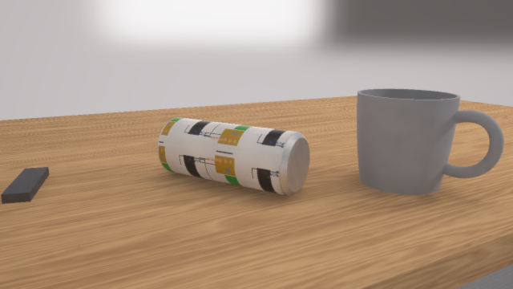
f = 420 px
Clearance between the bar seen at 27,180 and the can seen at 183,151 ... 0.102m
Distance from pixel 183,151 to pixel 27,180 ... 0.133m
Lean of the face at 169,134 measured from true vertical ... 36°
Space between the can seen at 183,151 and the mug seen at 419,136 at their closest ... 0.048m
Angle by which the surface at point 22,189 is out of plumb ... 89°
